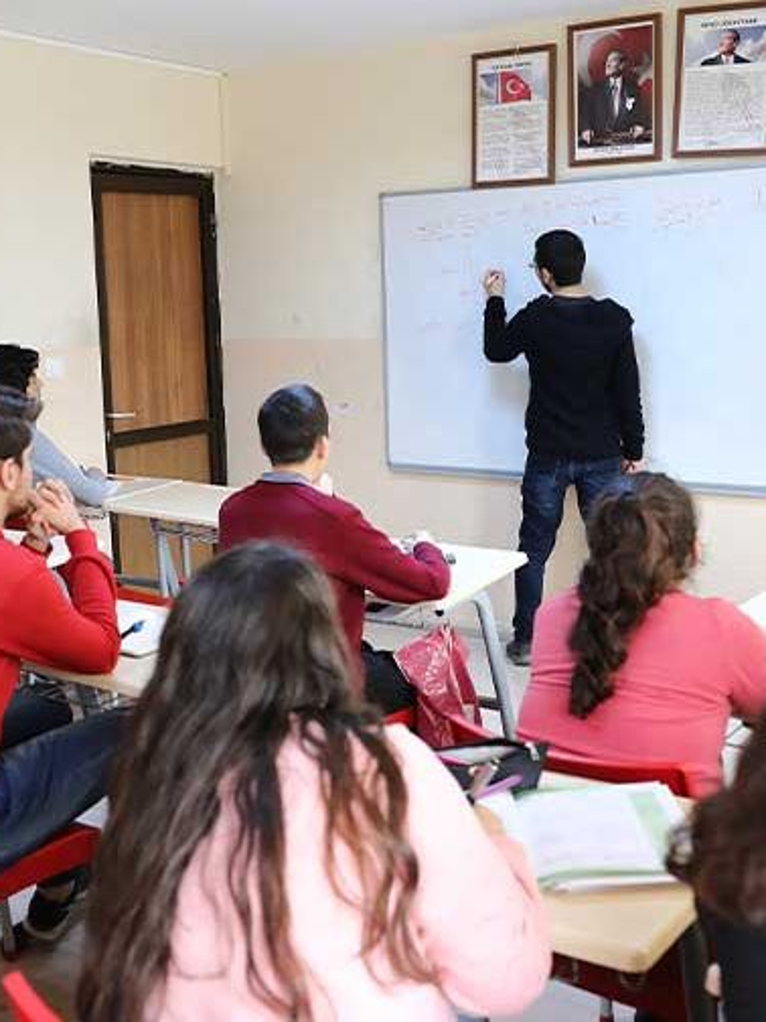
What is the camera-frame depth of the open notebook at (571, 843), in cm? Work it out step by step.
Opposite edges: (496, 816), (683, 800)
Actual size across the view ≈ 24.5 cm
Apparent size = sqrt((683 - 496)^2 + (816 - 800)^2) = 188 px
Focal length ≈ 1300 px
Distance from the camera = focal length * actual size / apparent size = 1300 * 24.5 / 188 = 169.4 cm
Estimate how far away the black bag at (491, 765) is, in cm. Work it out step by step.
Opposite edges: (442, 762), (546, 752)
Actual size across the view ≈ 14.8 cm
Apparent size = sqrt((546 - 442)^2 + (762 - 752)^2) = 104 px
Distance from the camera = focal length * actual size / apparent size = 1300 * 14.8 / 104 = 185.0 cm
